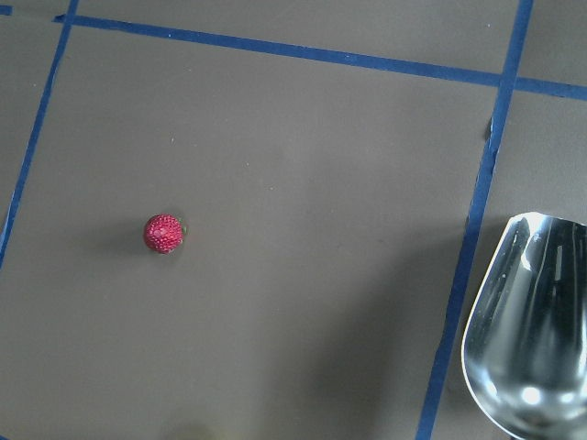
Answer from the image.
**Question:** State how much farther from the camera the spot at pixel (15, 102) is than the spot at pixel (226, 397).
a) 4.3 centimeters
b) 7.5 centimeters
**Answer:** b

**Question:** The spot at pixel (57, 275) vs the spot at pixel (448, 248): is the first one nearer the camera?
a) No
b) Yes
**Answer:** a

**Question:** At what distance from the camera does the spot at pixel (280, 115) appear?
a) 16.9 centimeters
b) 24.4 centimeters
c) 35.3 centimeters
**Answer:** c

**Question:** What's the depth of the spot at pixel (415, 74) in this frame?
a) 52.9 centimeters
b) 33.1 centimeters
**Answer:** b

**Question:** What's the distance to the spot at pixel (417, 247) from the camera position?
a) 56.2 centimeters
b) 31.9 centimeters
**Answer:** b

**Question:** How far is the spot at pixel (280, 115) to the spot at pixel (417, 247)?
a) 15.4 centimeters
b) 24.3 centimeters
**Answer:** a

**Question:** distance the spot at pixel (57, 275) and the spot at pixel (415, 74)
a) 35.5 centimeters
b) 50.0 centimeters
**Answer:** a

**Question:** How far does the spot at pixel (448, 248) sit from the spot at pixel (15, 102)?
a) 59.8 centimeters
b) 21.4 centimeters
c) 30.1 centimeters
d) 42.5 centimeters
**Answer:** d

